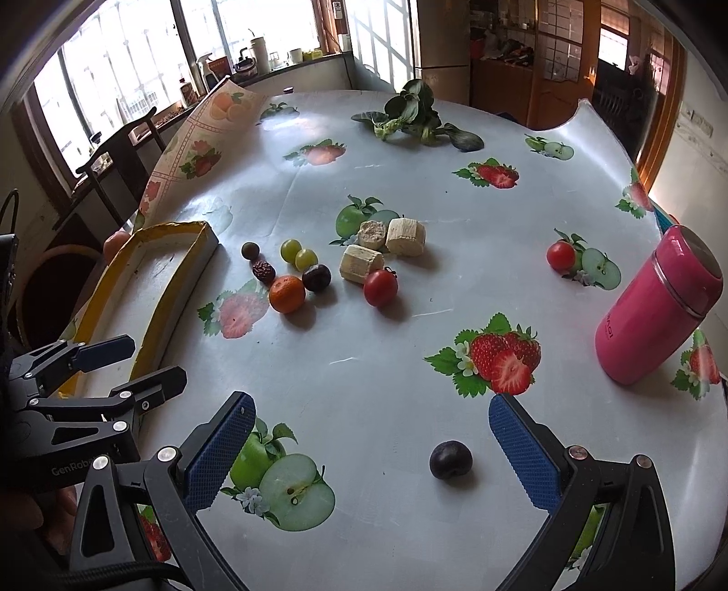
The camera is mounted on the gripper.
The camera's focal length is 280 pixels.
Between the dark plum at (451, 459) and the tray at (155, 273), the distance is 44 centimetres.
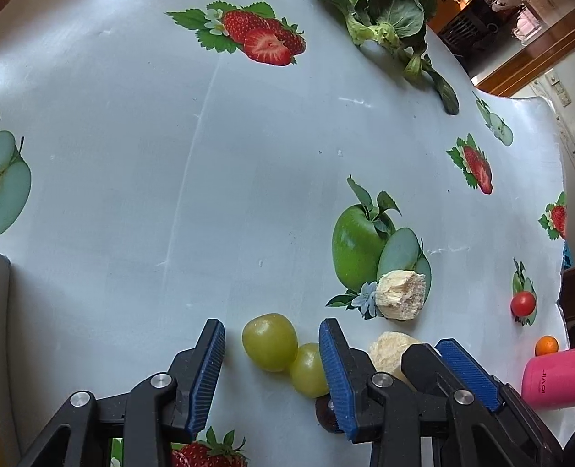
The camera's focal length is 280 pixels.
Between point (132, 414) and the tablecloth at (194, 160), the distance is 11 centimetres.
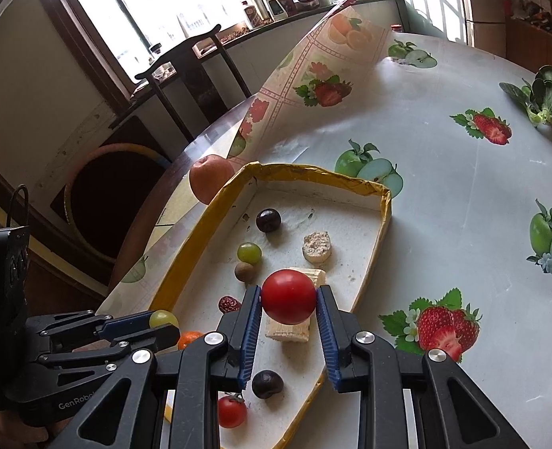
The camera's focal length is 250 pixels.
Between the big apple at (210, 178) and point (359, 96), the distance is 25 centimetres.
